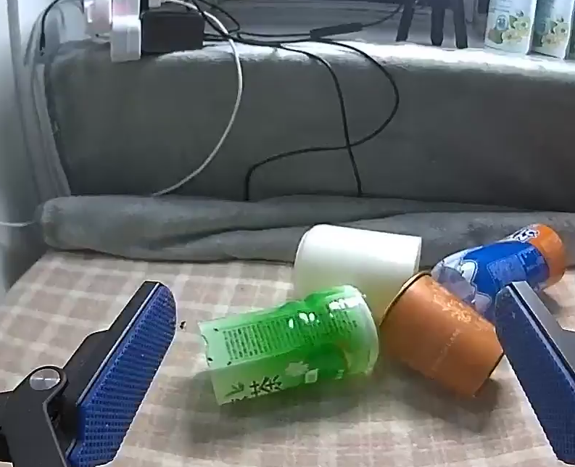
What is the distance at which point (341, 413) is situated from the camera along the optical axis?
0.948 ft

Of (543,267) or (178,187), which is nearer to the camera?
(543,267)

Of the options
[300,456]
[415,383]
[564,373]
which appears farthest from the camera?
[415,383]

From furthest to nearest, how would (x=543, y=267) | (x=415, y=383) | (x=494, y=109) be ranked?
(x=494, y=109) → (x=543, y=267) → (x=415, y=383)

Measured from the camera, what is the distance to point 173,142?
43.8 centimetres

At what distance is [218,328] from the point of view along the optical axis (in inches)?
10.97

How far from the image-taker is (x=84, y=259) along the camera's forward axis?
435 mm

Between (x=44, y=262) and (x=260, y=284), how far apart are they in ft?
0.770

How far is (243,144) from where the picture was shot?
16.98 inches

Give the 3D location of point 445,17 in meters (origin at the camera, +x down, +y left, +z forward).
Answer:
(-0.260, -0.190, 0.473)

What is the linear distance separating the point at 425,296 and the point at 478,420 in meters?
0.098

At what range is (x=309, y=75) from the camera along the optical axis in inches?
15.28

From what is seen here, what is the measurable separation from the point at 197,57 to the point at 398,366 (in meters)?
0.324

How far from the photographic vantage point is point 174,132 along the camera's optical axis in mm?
432

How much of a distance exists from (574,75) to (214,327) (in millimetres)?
403

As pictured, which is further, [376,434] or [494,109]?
[494,109]

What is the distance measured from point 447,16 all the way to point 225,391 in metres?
0.476

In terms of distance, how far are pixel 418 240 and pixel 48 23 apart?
0.481 metres

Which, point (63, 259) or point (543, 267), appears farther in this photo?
point (63, 259)

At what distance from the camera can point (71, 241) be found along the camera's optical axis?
0.433m

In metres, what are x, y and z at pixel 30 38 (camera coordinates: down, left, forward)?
(-0.208, 0.306, 0.419)

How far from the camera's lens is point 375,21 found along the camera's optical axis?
103.1cm

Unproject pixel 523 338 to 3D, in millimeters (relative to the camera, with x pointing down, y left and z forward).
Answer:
(25, -52, 89)
